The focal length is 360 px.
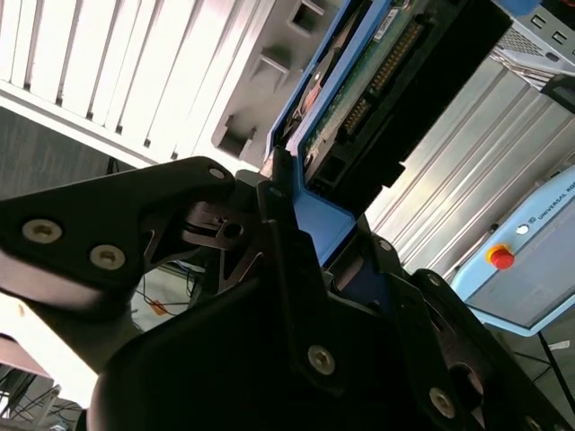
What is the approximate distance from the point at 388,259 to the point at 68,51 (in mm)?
477

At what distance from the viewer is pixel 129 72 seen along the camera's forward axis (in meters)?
0.438

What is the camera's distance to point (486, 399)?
0.300 feet

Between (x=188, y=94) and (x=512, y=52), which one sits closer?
(x=512, y=52)

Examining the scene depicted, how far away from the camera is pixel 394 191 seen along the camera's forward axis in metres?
0.519

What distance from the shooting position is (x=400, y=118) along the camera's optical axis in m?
0.120

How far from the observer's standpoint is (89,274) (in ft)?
0.210

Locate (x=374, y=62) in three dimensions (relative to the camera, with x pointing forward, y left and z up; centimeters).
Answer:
(12.3, -3.0, 5.2)

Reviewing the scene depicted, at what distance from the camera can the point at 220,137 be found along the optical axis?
0.442m

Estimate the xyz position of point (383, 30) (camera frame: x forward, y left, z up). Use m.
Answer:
(0.128, -0.035, 0.067)

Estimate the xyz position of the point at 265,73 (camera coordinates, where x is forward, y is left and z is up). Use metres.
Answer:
(0.426, 0.025, 0.169)

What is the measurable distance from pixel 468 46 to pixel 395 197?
0.431 meters

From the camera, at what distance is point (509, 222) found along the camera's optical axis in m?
0.499

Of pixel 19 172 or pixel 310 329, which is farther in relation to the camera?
pixel 19 172

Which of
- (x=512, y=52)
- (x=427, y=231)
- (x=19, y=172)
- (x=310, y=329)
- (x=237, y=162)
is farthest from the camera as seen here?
(x=19, y=172)

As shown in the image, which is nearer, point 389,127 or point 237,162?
point 389,127

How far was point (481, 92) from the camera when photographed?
1.463 feet

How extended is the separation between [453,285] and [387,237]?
0.422 ft

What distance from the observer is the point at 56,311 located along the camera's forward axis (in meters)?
0.066

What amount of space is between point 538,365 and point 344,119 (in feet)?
7.279

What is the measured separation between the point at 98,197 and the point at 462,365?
106 millimetres

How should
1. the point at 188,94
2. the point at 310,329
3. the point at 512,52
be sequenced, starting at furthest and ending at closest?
the point at 188,94, the point at 512,52, the point at 310,329
